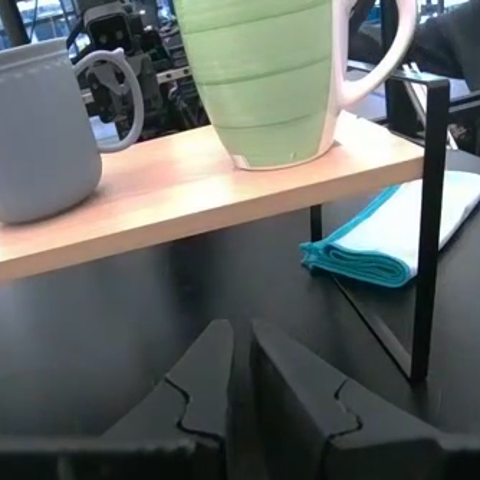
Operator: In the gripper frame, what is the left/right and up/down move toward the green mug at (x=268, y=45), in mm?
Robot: Right: 21 mm, up: 77 mm.
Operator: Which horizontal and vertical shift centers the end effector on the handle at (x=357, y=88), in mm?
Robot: Right: 75 mm, up: 59 mm.
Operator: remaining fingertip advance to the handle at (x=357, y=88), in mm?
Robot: 172 mm.
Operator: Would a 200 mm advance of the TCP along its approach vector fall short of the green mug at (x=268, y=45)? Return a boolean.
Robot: False
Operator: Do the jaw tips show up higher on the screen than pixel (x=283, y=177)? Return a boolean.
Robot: False.
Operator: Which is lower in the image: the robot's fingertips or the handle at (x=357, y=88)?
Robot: The robot's fingertips.
